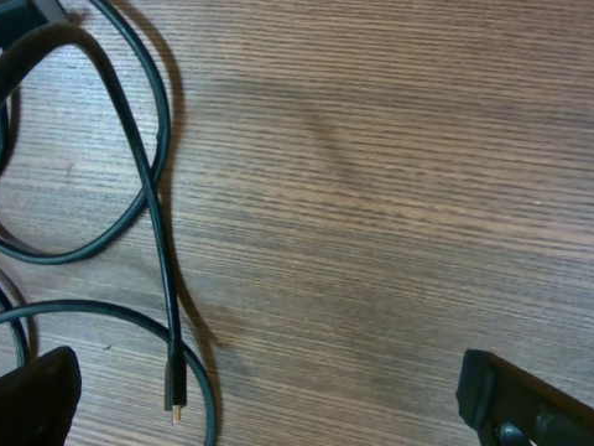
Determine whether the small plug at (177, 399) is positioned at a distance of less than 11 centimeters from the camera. No
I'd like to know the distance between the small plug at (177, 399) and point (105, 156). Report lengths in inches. 4.7 inches
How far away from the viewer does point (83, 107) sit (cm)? 18.8 centimeters
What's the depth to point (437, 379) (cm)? 18.3 centimeters
